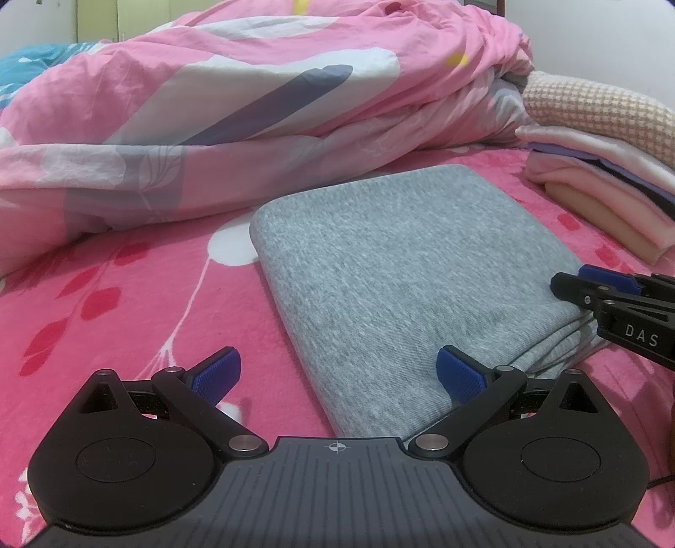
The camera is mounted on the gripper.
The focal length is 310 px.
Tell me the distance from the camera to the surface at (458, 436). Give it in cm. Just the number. 6
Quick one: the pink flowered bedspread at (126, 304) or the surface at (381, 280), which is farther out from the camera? pink flowered bedspread at (126, 304)
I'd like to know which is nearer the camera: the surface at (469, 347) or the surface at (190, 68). surface at (469, 347)
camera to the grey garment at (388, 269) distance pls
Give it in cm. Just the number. 20
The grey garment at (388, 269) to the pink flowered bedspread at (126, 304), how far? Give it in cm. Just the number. 24
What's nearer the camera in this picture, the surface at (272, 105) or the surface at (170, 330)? surface at (170, 330)
